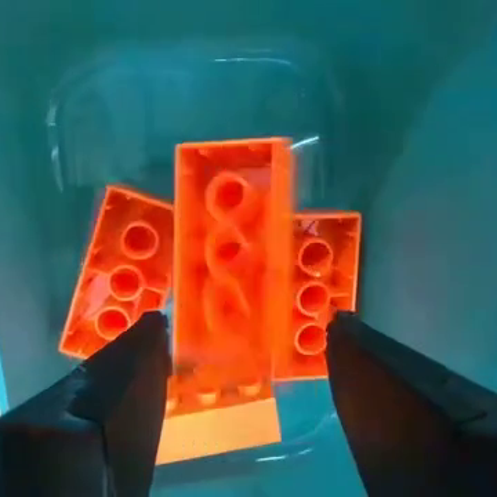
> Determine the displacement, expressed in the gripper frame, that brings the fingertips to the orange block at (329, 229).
3.3 centimeters right, 0.8 centimeters up and 5.9 centimeters forward in the hand's frame.
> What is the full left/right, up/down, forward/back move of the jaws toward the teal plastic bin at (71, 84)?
6.0 centimeters left, 5.7 centimeters up and 7.5 centimeters forward, gripper frame.
